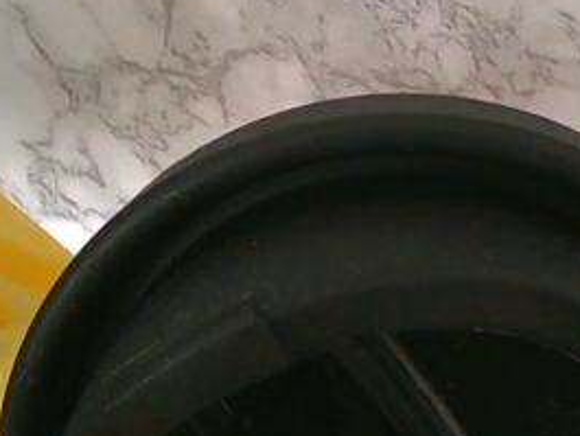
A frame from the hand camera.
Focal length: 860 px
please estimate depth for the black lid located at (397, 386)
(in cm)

approximately 7.6 centimetres

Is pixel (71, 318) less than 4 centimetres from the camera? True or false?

false

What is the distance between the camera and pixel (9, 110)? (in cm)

approximately 22.4 centimetres

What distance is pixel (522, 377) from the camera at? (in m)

approximately 0.077 metres

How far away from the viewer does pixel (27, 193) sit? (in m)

approximately 0.228 metres

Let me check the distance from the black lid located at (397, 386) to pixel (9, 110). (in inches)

approximately 6.8 inches

